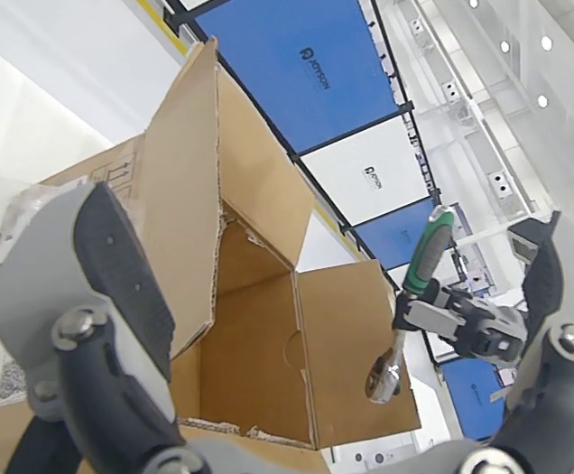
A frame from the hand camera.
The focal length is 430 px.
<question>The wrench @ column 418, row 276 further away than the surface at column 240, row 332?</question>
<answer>No</answer>
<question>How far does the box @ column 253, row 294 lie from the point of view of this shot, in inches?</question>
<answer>24.6 in</answer>
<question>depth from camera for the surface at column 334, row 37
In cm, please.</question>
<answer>256.3 cm</answer>
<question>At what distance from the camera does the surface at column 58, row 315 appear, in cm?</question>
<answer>8.0 cm</answer>
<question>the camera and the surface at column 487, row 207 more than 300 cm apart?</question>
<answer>Yes</answer>
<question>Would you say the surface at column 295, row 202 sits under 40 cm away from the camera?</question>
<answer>No</answer>
